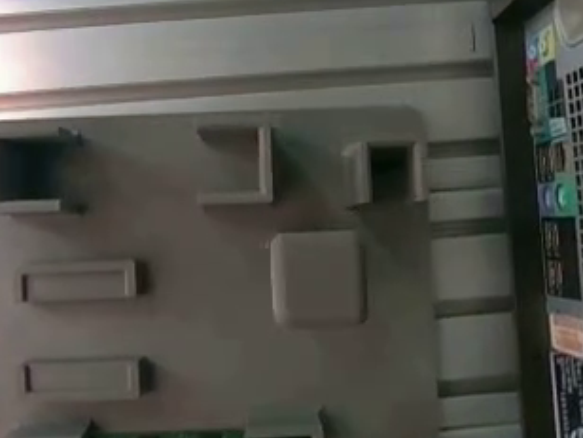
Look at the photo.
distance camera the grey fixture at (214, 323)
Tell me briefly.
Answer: Looking through the camera, the grey fixture at (214, 323) is about 36.3 cm away.
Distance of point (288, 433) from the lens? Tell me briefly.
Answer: Point (288, 433) sits 34.3 cm from the camera.
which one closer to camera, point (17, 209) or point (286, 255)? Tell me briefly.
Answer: Checking point (17, 209) against point (286, 255), the one with less depth is point (286, 255).
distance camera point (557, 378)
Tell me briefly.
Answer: In camera coordinates, point (557, 378) has a depth of 36.3 cm.
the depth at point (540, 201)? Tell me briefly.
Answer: In this image, the depth of point (540, 201) is roughly 36.1 cm.
